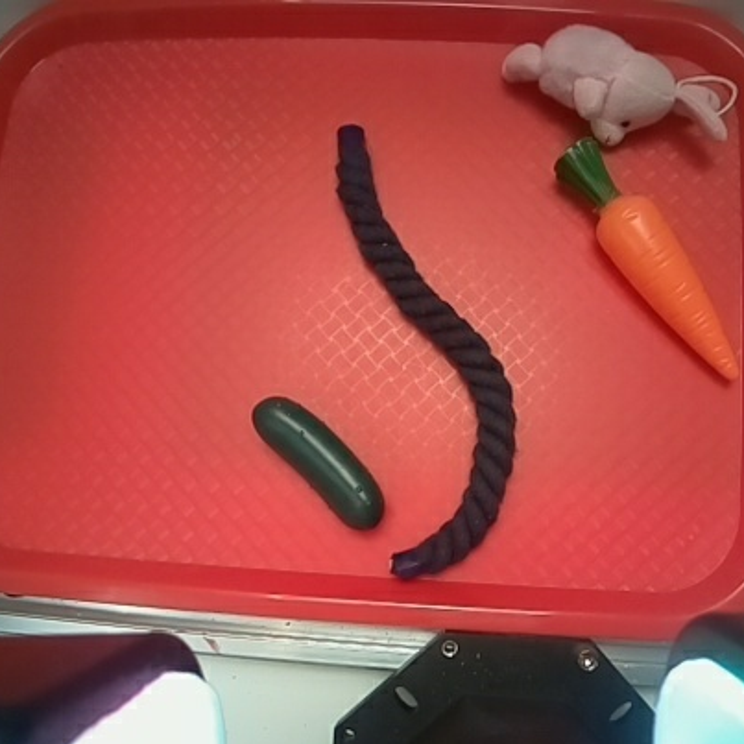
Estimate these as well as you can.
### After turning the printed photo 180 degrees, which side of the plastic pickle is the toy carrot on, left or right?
left

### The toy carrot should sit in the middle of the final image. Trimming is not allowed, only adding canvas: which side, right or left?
right

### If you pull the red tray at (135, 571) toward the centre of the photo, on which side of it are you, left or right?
right

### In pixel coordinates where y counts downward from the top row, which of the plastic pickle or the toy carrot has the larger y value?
the plastic pickle

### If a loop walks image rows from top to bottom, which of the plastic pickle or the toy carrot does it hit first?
the toy carrot

